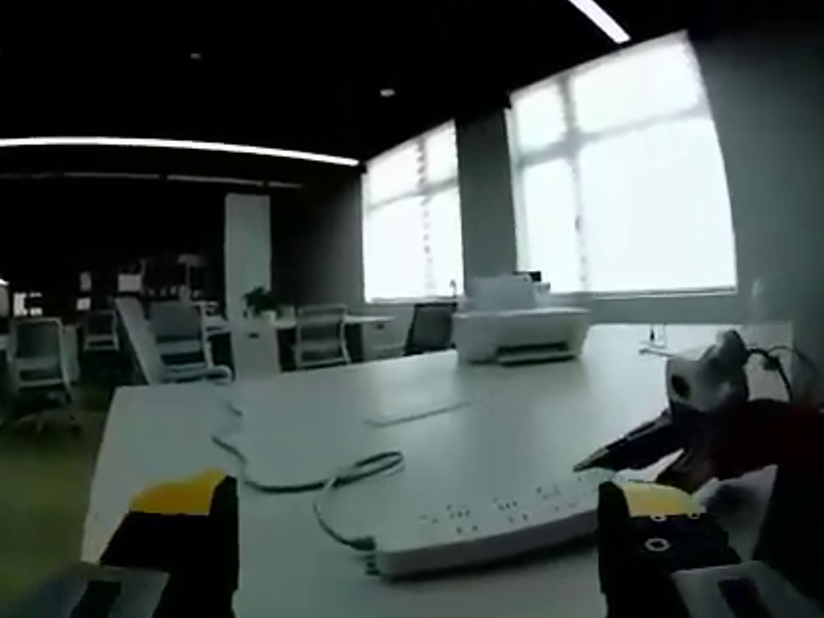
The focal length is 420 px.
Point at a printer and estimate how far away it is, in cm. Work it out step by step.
Pixel: (508, 321)
Edge pixels: (454, 318), (587, 318)
Size in the image = 587 − 454 = 133 px
True size ≈ 44.2 cm
Depth = focal length × true size ÷ size in the image = 420 × 44.2 ÷ 133 = 139.6 cm
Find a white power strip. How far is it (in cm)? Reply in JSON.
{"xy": [551, 514], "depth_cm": 29.1}
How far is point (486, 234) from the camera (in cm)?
359.8
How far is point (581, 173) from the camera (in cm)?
287.8
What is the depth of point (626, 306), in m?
2.647
